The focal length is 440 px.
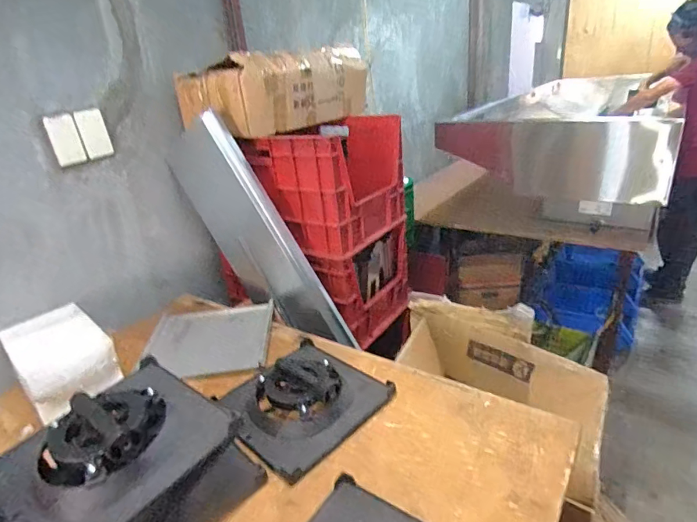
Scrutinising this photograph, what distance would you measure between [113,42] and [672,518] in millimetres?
2221

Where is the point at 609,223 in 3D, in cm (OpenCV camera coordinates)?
(109.5, -16.0, 184.6)

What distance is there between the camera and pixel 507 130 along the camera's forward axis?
198.0cm

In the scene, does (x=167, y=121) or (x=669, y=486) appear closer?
(x=167, y=121)

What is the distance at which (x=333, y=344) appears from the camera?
1126 millimetres

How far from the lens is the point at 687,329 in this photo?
235.7 cm

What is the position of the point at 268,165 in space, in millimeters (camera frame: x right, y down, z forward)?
(-218, -260, 1193)

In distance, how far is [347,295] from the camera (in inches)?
49.09

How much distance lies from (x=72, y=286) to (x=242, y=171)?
1.940 feet

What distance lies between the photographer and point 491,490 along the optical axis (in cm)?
74.0

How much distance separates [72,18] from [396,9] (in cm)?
158.8

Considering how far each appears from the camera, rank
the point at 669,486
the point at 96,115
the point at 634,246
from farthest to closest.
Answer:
the point at 634,246 > the point at 669,486 > the point at 96,115

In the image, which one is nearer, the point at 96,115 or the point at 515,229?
the point at 96,115

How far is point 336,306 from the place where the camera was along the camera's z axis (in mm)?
1254

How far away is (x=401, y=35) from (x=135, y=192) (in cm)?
167.4

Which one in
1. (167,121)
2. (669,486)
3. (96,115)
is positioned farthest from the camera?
(669,486)

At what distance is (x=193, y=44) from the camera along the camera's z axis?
4.548ft

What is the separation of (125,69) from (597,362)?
2039mm

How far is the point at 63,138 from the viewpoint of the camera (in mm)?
1095

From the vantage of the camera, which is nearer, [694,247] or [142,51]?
[142,51]

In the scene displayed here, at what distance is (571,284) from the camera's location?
77.93 inches

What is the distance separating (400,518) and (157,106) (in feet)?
4.087

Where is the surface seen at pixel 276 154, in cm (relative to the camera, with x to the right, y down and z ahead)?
(-19.1, -28.4, 117.1)
